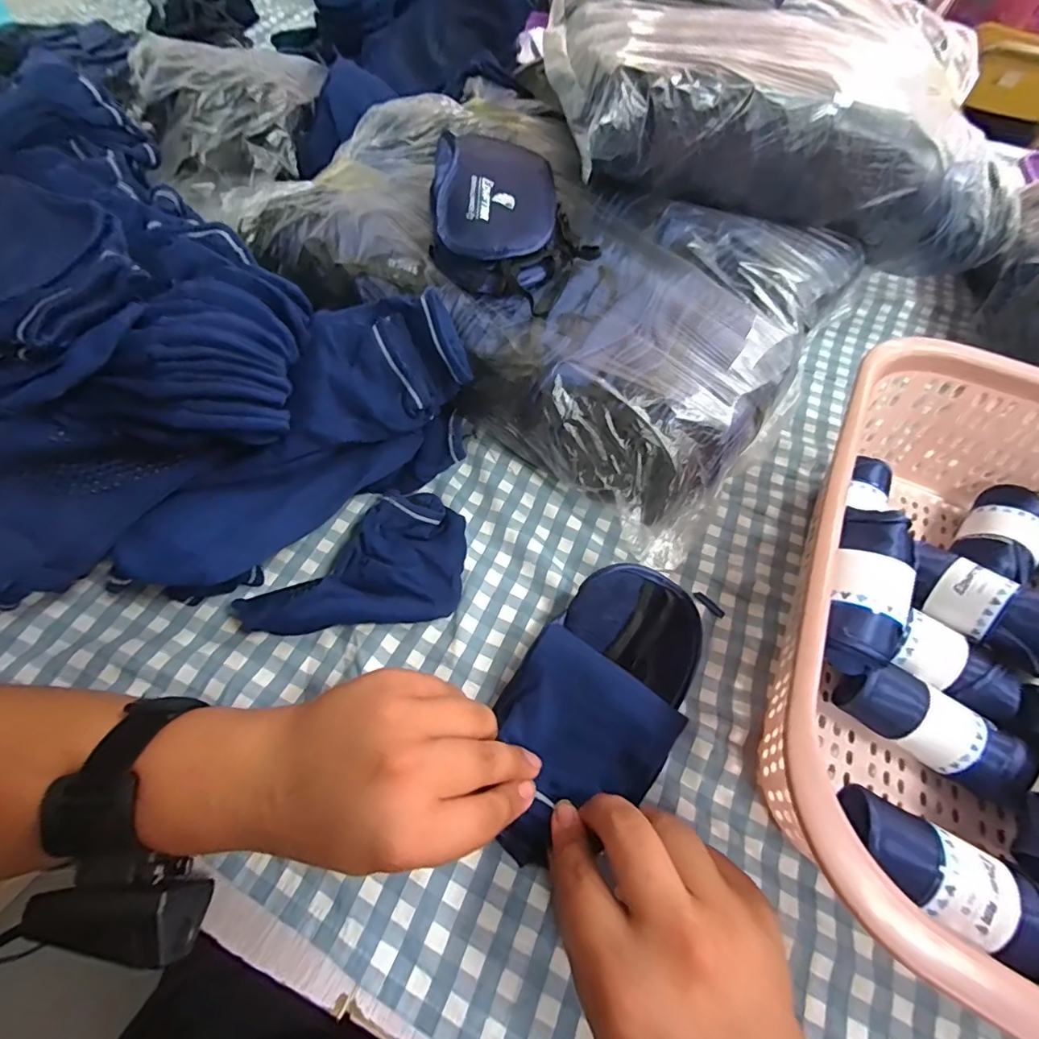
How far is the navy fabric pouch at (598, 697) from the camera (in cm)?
29.1
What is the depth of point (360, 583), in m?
0.33
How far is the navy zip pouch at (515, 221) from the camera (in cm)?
38.2
